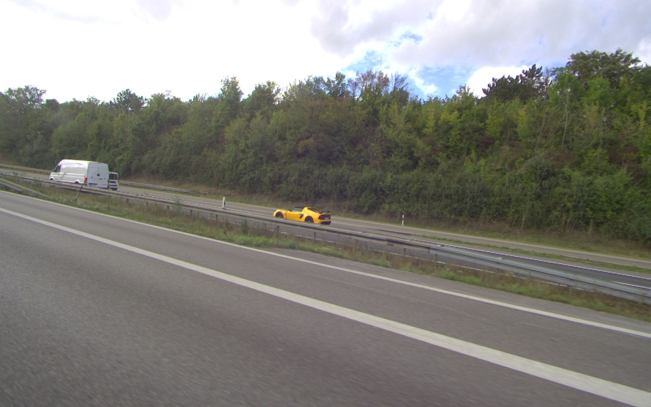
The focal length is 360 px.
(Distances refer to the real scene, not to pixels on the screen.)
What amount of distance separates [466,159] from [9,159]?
279ft

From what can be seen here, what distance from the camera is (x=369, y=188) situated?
1538 inches

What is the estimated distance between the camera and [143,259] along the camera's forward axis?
717 centimetres

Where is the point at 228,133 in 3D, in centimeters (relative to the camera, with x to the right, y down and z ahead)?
(-1398, -968, 5202)

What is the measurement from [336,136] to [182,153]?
23.1 metres

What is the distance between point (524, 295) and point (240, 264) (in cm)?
714

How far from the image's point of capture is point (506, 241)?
28.0 meters

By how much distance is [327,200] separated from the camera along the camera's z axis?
41311 mm

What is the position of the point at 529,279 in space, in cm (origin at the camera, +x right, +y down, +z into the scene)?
(621, 223, 1112)

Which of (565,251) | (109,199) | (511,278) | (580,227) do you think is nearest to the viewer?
(511,278)

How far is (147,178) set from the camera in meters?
53.4

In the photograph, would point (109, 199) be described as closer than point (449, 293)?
No

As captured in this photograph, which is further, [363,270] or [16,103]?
[16,103]

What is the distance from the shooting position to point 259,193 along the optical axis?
44.8 m

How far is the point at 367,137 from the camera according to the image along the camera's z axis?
48571 millimetres

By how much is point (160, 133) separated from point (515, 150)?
1911 inches

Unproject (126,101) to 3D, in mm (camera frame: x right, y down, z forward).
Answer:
(-42934, -21228, 77857)

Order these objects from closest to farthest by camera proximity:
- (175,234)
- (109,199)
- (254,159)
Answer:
(175,234)
(109,199)
(254,159)

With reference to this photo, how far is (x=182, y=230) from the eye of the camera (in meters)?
13.6

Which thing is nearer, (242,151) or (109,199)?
(109,199)

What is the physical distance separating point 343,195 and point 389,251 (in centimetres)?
2775

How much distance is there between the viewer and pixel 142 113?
6651 centimetres

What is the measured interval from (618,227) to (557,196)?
485cm
